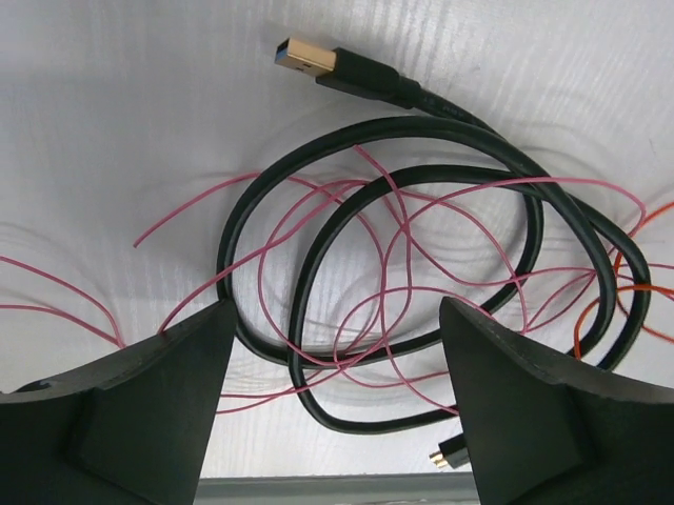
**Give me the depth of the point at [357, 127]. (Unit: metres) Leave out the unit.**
0.117

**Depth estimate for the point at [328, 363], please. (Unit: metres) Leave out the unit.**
0.173

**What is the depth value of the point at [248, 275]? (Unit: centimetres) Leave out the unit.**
15.1

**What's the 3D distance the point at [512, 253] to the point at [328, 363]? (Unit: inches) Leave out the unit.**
3.4

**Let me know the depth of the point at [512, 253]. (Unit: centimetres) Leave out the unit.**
15.7

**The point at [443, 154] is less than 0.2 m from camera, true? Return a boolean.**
true

